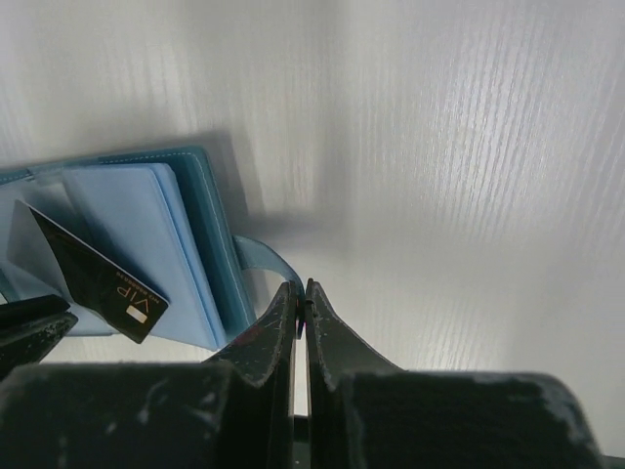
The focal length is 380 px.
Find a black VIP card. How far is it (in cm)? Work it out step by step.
Location: (49, 251)
Endpoints: (10, 227), (154, 323)
Span in the image = sqrt((154 - 10)^2 + (323 - 227)^2) = 173 px
Actual span ≈ 9.0 cm
Distance = focal length * actual span / span in the image = 380 * 9.0 / 173 = 19.8 cm
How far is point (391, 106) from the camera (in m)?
0.15
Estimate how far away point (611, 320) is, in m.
0.18
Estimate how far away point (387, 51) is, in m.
0.14
